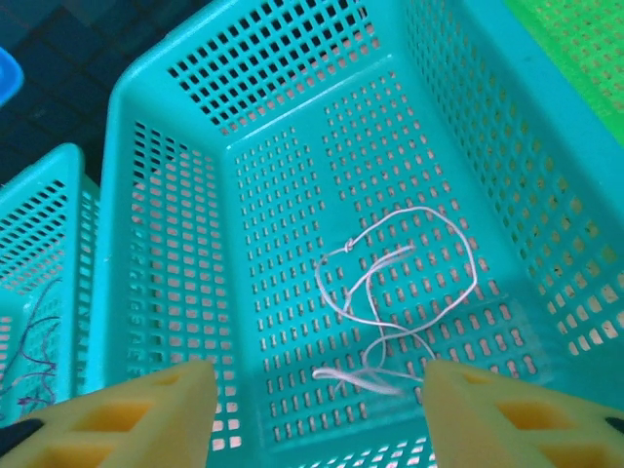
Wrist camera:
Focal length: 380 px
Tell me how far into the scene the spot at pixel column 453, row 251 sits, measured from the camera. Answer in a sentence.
The spot at pixel column 453, row 251 has a depth from the camera of 9.5 in.
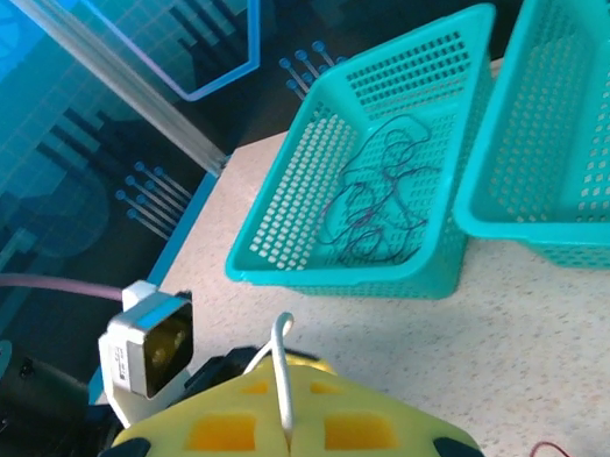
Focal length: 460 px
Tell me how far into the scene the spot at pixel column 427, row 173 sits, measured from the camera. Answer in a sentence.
The spot at pixel column 427, row 173 has a depth from the camera of 21.6 in.
